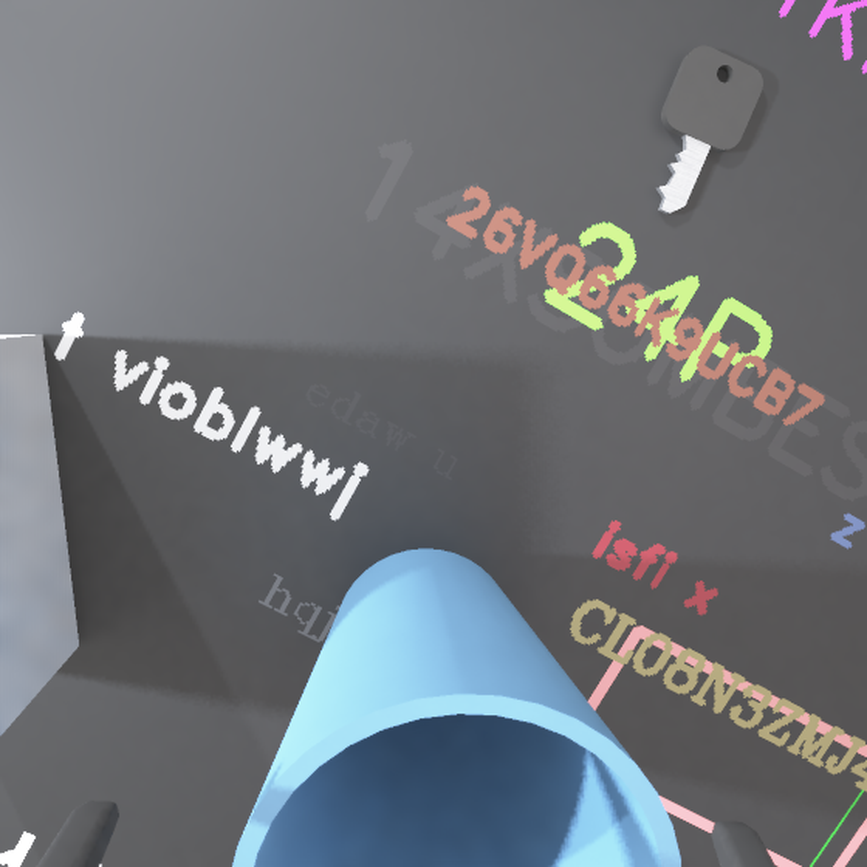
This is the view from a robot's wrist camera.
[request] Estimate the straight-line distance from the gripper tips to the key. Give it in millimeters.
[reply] about 167 millimeters
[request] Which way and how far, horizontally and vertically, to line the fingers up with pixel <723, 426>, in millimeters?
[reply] right: 77 millimeters, then up: 5 millimeters
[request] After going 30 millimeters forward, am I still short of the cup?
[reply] yes
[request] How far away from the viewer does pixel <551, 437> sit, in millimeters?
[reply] about 202 millimeters
